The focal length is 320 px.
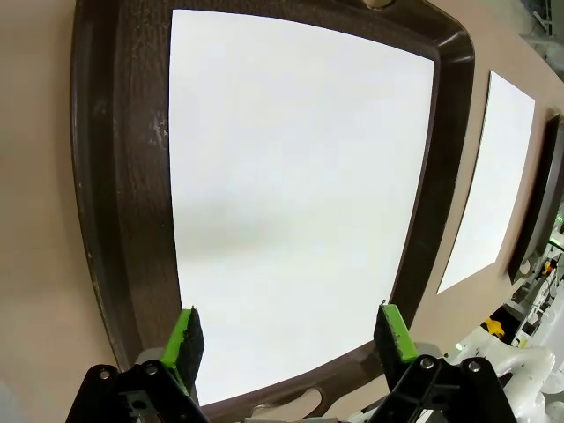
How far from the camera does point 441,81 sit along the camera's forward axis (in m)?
0.237

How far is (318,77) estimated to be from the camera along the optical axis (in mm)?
182

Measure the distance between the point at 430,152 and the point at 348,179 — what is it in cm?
9.9

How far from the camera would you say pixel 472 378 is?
0.246 ft

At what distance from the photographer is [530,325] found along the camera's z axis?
1.776 m

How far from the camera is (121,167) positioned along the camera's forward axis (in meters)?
0.147

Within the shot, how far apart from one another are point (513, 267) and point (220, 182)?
0.684 meters

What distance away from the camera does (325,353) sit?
0.978 feet

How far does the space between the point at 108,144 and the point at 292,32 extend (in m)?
0.118

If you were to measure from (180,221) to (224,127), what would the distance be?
0.190 ft

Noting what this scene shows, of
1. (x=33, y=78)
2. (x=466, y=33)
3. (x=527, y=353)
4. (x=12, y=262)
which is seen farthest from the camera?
(x=527, y=353)

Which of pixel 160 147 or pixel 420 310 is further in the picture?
pixel 420 310

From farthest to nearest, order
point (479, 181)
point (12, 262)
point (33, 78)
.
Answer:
point (479, 181) > point (12, 262) > point (33, 78)

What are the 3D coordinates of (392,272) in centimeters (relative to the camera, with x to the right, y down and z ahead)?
(11.2, 6.1, 30.0)

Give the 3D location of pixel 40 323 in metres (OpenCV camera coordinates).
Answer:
(-0.153, 0.072, 0.153)

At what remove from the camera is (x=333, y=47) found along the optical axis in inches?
7.08

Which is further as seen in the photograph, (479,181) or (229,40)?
(479,181)

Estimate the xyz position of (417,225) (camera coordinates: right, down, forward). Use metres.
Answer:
(0.132, 0.013, 0.287)

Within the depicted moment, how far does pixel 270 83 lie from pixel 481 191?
33.6cm

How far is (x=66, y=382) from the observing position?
17.3 centimetres

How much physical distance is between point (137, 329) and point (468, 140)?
35.8 centimetres

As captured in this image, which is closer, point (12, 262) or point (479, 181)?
point (12, 262)

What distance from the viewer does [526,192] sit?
48.4 cm
